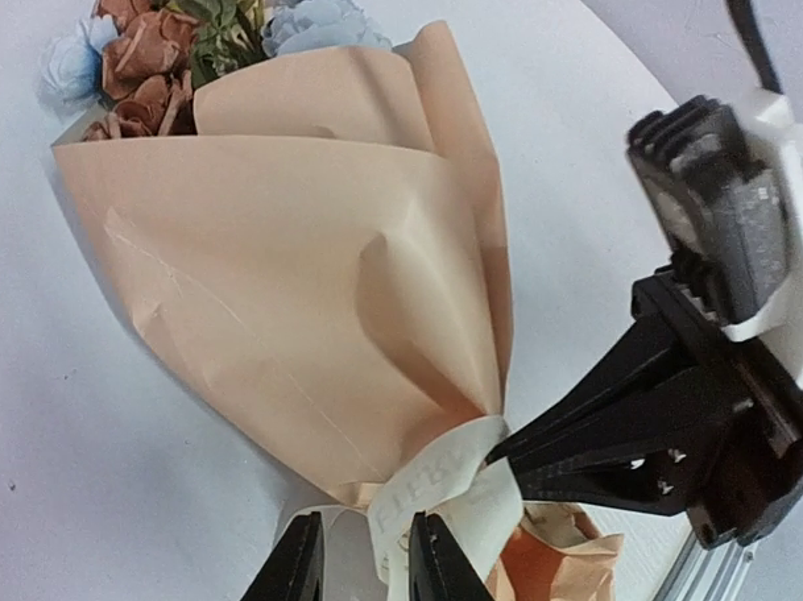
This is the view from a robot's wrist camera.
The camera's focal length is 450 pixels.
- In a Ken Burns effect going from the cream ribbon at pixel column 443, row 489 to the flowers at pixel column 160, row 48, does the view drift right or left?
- left
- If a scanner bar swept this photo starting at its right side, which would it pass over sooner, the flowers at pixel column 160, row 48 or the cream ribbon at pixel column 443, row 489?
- the cream ribbon
